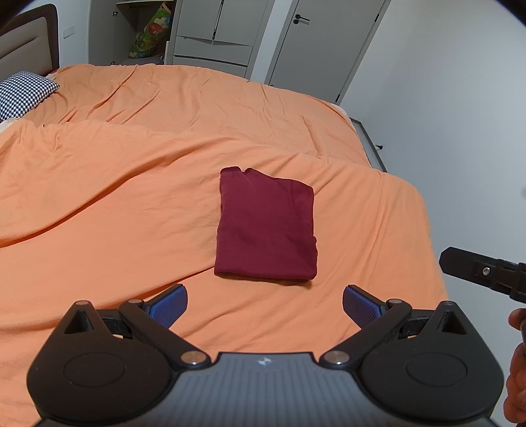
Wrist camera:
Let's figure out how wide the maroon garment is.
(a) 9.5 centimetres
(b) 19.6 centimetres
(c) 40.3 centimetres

(b)

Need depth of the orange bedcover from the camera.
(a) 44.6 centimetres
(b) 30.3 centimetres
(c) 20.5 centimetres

(a)

